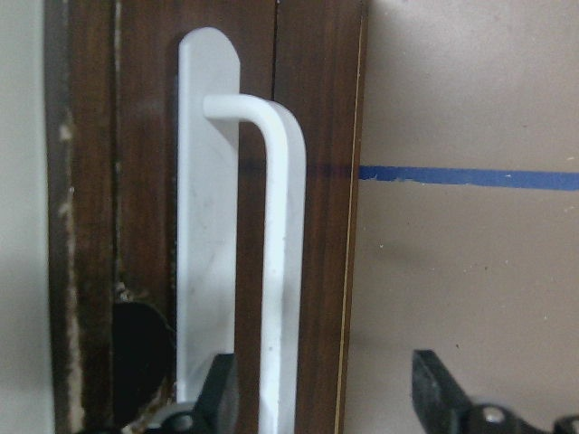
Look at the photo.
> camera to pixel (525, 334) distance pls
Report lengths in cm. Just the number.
24.4
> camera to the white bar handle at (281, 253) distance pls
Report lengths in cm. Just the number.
13.3
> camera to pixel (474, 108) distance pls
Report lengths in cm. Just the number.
24.7
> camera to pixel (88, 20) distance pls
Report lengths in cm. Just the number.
10.3
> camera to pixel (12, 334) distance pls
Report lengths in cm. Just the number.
10.2
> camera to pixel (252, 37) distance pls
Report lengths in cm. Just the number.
16.3
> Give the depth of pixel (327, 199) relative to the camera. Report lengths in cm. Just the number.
24.3
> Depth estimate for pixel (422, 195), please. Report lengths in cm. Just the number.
26.6
